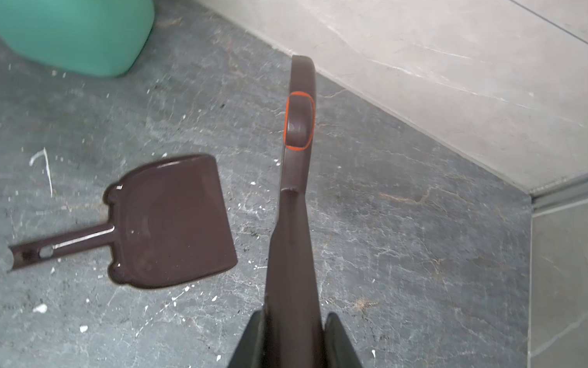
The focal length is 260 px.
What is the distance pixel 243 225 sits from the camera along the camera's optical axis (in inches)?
14.99

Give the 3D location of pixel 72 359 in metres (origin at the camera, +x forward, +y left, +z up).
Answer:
(0.291, 0.242, -0.180)

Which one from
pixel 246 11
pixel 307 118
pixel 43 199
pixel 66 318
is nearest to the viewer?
pixel 307 118

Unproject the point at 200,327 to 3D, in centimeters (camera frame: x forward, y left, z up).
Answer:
(32.6, 11.5, -16.4)

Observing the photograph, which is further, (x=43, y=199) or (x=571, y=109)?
(x=571, y=109)

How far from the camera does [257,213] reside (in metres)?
0.391

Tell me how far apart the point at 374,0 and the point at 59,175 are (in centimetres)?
51.5

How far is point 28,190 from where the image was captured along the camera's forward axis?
1.109 feet

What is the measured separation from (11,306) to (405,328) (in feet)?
1.596

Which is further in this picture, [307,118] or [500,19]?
[500,19]

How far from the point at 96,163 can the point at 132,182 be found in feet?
0.193

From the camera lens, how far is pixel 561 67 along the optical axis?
0.362m

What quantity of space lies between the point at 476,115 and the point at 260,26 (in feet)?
1.459

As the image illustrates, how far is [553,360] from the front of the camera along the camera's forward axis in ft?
1.374

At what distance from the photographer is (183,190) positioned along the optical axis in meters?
0.380

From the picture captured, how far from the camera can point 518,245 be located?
47.0cm

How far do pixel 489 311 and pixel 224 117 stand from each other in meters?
0.515

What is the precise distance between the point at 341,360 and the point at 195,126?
411 mm

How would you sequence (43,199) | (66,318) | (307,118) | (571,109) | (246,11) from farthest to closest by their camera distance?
(246,11)
(571,109)
(43,199)
(66,318)
(307,118)

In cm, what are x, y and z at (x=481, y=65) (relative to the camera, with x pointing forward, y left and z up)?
(40.4, -29.5, 17.5)

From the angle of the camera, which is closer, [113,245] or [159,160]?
[113,245]

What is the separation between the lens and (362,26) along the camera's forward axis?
438 mm

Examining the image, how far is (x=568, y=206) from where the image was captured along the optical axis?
1.608 feet
